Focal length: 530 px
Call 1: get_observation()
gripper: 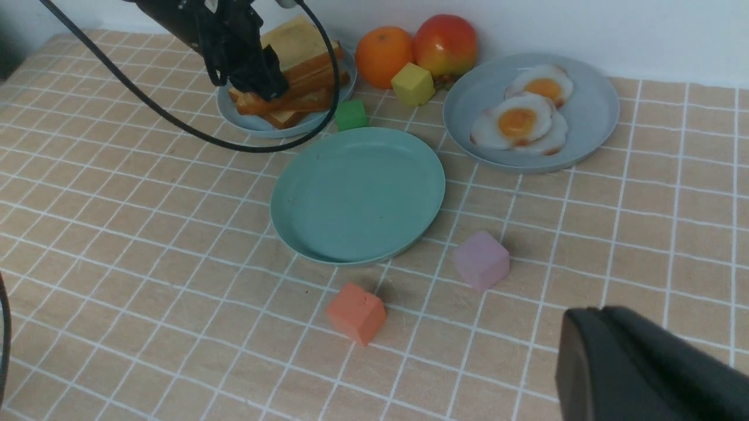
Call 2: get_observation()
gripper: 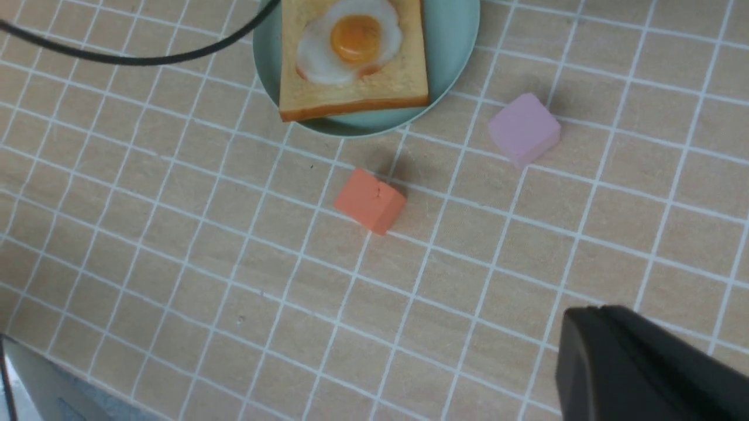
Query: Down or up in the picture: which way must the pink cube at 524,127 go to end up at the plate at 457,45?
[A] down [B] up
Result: B
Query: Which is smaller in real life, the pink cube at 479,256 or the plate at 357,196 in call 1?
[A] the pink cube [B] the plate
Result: A
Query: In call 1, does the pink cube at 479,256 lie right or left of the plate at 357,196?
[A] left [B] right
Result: B
